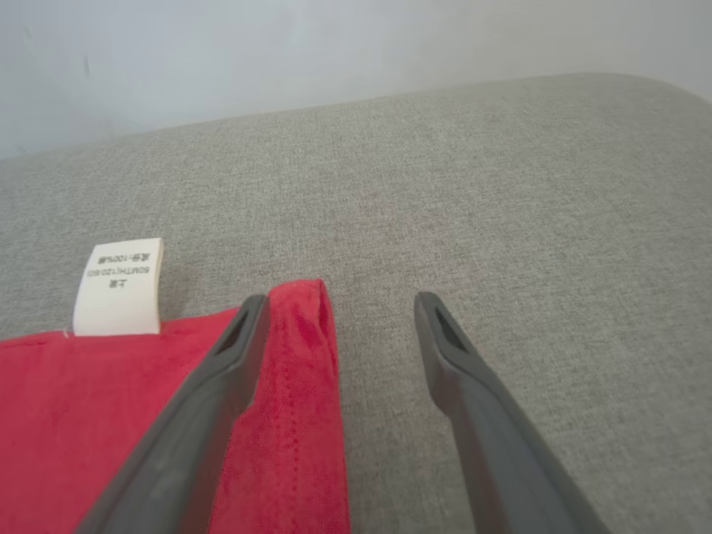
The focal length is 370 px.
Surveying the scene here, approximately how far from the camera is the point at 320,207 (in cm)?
16.5

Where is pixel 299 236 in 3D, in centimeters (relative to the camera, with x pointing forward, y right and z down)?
(15.4, -2.4, -1.3)

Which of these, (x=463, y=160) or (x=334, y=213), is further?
(x=463, y=160)

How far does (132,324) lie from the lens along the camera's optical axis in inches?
4.63

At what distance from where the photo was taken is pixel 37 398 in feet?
0.369

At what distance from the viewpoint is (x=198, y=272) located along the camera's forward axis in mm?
145

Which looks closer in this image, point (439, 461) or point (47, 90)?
point (439, 461)

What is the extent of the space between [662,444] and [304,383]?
0.335ft

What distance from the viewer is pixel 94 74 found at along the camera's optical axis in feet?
1.116

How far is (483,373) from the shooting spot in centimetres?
7.8

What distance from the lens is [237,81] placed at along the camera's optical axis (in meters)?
0.360

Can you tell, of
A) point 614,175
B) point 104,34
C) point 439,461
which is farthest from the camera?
point 104,34

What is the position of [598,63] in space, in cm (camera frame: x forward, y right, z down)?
(38.1, 24.9, -21.0)

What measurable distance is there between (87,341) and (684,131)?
0.297 metres

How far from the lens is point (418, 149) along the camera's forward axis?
7.54 inches

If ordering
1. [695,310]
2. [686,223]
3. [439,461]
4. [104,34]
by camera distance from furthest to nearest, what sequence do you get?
1. [104,34]
2. [686,223]
3. [695,310]
4. [439,461]

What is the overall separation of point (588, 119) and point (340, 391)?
0.668 feet

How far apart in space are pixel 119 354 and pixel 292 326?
0.059 m

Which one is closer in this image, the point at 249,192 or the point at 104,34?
the point at 249,192

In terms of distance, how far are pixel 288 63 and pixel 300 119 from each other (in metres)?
0.168

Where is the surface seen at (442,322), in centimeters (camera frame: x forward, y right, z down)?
(9.6, 2.3, 1.5)

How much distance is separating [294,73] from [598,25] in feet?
0.974

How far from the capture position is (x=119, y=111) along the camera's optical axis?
1.203 feet
